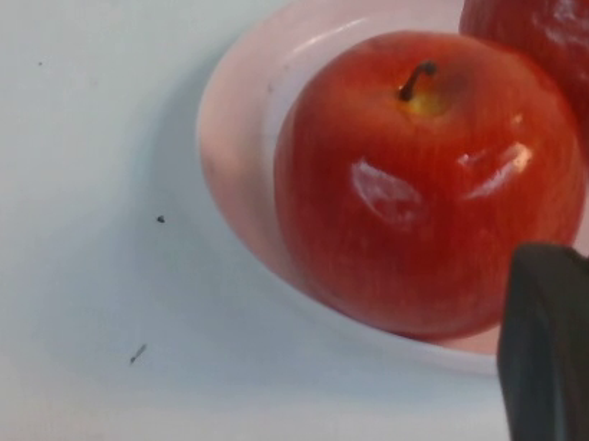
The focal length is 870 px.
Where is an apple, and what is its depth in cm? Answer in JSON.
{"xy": [430, 154], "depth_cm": 20.0}
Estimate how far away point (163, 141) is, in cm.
31.7
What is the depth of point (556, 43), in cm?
24.0
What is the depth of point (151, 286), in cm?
27.0
